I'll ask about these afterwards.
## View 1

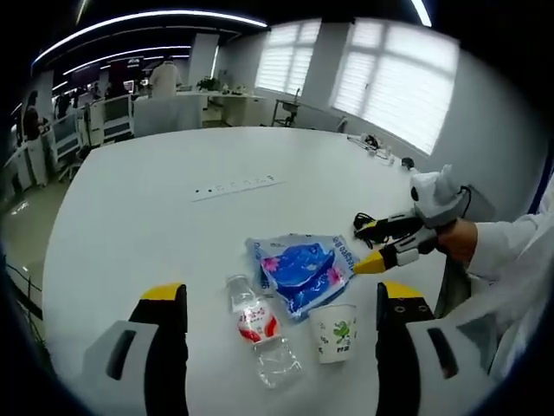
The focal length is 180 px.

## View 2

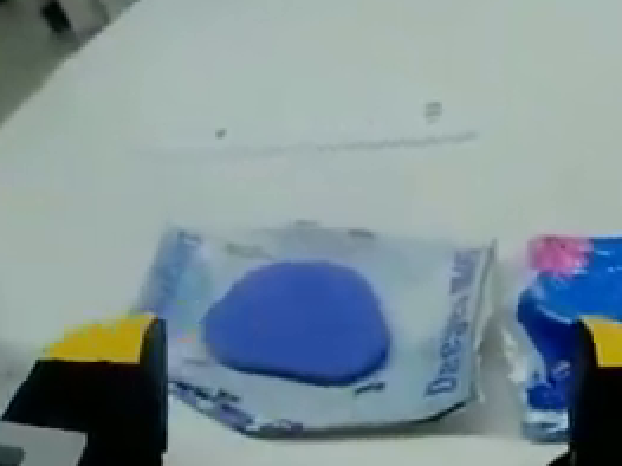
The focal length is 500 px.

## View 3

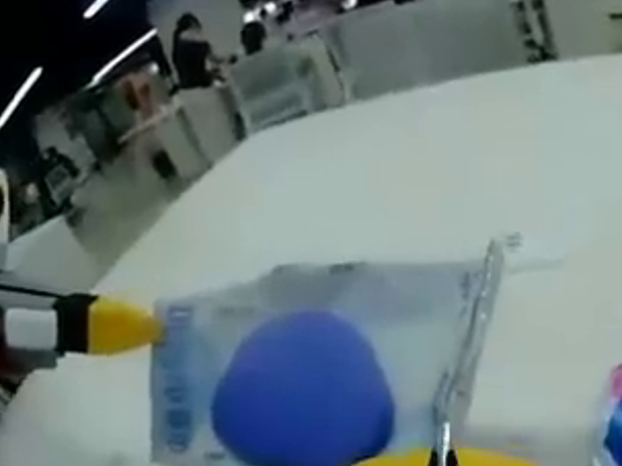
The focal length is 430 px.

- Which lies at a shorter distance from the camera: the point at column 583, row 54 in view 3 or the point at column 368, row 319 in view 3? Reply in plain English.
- From the camera's viewpoint, the closer of the point at column 583, row 54 in view 3 and the point at column 368, row 319 in view 3 is the point at column 368, row 319 in view 3.
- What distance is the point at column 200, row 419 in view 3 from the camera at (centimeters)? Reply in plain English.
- The z-distance from the camera to the point at column 200, row 419 in view 3 is 22.2 cm.
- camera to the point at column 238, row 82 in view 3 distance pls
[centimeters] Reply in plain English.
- The distance between the lens and the point at column 238, row 82 in view 3 is 301.9 cm.
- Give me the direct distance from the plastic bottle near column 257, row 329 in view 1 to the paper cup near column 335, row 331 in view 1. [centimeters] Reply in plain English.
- The paper cup near column 335, row 331 in view 1 lies at a distance from the plastic bottle near column 257, row 329 in view 1 of about 9.7 cm.
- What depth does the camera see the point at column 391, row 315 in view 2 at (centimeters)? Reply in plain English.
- The distance from the camera to the point at column 391, row 315 in view 2 is 26.1 cm.
